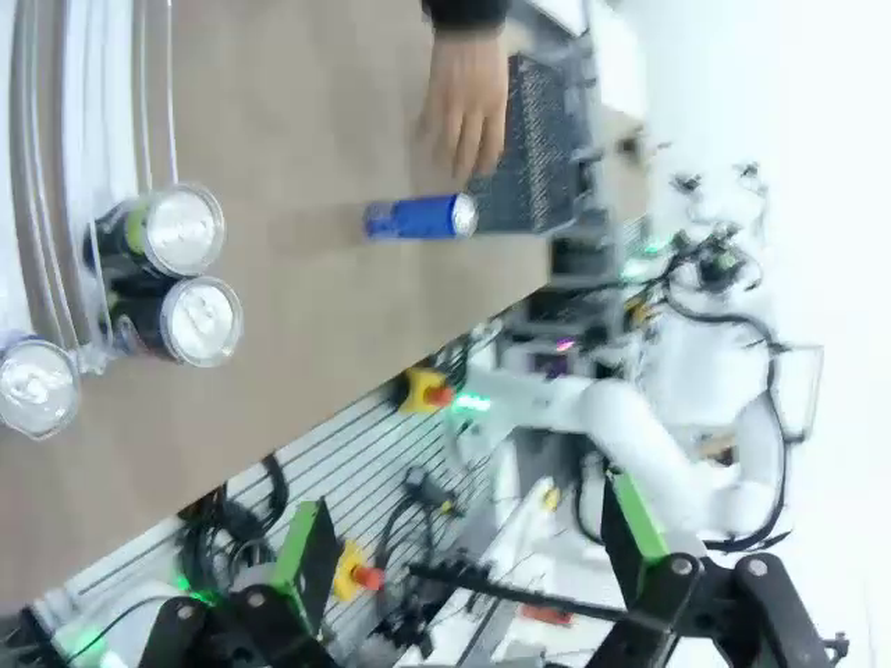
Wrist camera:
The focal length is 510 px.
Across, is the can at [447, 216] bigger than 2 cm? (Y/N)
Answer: Y
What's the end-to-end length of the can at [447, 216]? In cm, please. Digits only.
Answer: 14.1
